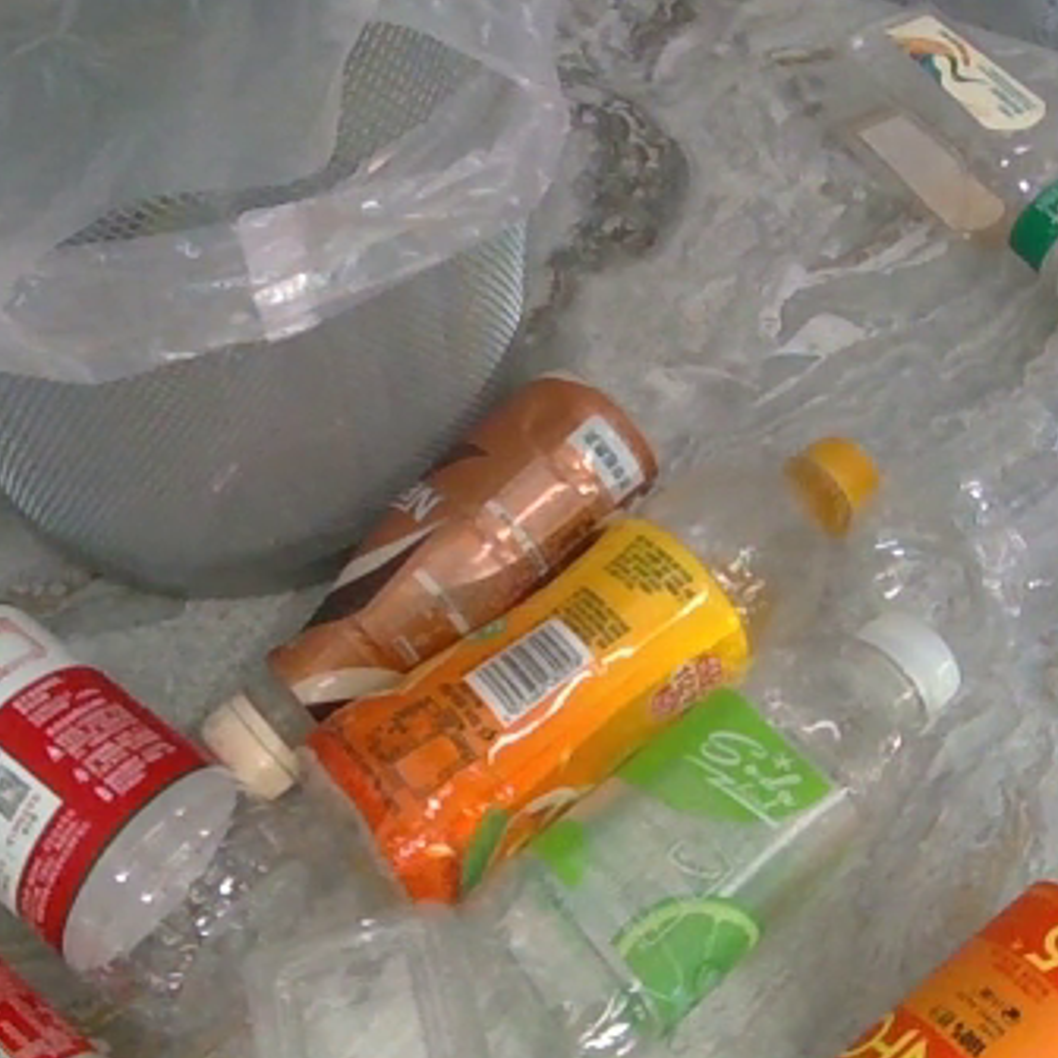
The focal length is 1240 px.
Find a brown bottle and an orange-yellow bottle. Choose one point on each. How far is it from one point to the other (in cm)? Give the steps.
Brown bottle: at (511, 505), depth ≈ 38.5 cm
Orange-yellow bottle: at (455, 763), depth ≈ 33.0 cm
Difference in the image plane ≈ 6.4 cm
Depth difference = 38.5 - 33.0 = 5.5 cm
Total distance = √(difference in the image plane² + depth difference²) = √(6.4² + 5.5²) = 8.4 cm
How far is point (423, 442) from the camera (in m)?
0.405
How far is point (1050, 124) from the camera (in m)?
0.584
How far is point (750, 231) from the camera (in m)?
0.542
